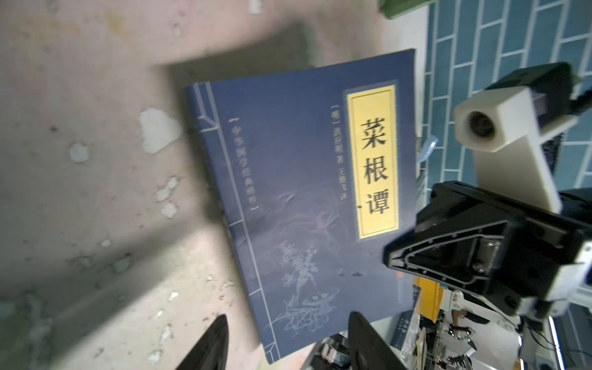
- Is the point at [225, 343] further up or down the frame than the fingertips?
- Down.
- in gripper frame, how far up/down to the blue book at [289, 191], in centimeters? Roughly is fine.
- 4 centimetres up.
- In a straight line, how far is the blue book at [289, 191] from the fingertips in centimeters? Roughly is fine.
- 6 centimetres.
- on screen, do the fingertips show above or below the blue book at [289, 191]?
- Below.
